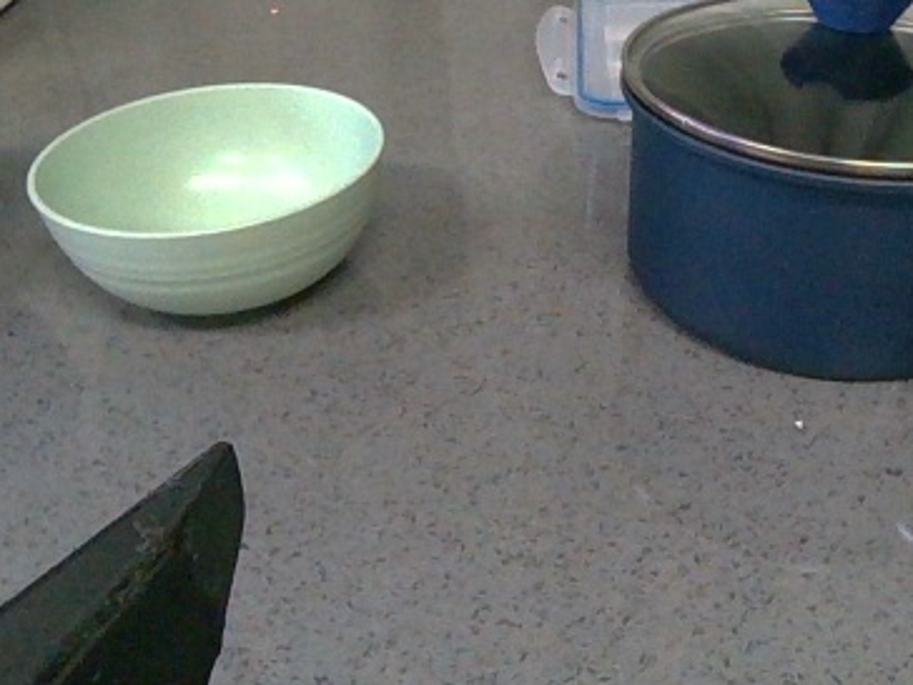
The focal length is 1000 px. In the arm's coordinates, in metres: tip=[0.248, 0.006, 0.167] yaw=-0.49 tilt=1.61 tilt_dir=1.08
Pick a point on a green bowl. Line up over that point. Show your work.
Green bowl: at (209, 199)
Going straight down, the gripper lands: below the picture
Gap right in the picture ≈ -0.162 m
Gap up in the picture ≈ 0.314 m
Picture right, in the arm's axes = (cos(yaw), sin(yaw)) = (cos(-0.49), sin(-0.49)) = (0.882, -0.471)
Picture up, in the arm's axes = (-sin(yaw), cos(yaw)) = (0.471, 0.882)
Move = gap right × picture right + gap up × picture up = -0.162 × (0.882, -0.471) + 0.314 × (0.471, 0.882) = (0.005, 0.353) m
New position = tip + move = (0.248, 0.006) + (0.005, 0.353) = (0.253, 0.359) m
Distance to move = √(0.005² + 0.353²) = 0.353 m
Already lined up (within 0.02 m)? 0.353 ≥ 0.02, so no
